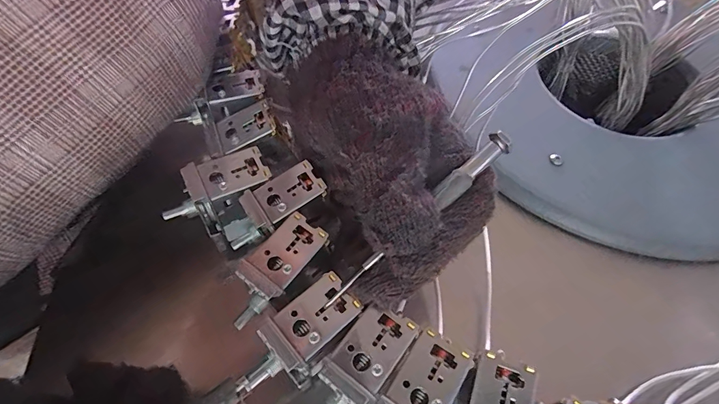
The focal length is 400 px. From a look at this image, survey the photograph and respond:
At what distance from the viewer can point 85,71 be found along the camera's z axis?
164 millimetres

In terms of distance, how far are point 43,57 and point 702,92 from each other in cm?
38.7

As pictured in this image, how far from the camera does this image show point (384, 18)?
0.673 feet

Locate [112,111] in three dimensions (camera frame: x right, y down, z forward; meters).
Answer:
(-0.109, -0.040, 0.175)

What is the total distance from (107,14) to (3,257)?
0.111 meters

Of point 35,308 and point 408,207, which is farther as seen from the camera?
point 35,308

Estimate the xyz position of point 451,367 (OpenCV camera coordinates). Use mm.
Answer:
(35, 63, 151)

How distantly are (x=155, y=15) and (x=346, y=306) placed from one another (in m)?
0.154

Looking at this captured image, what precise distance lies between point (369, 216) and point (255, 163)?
79mm

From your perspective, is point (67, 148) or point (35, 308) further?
point (35, 308)

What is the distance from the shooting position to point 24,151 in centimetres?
15.9

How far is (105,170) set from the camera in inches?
7.33

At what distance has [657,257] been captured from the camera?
242mm

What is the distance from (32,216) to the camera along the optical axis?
0.554 feet

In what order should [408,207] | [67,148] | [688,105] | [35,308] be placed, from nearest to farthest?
[408,207], [67,148], [35,308], [688,105]

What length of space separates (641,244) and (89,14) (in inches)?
12.20

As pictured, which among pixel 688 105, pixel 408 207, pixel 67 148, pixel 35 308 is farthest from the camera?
pixel 688 105

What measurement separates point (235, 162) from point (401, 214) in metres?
0.099

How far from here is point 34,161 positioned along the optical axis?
0.529 feet

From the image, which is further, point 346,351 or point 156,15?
point 156,15

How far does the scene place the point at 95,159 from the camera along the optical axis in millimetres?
178

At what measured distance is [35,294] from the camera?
260 mm

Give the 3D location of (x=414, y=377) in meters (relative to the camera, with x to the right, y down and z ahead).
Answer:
(0.021, 0.066, 0.149)
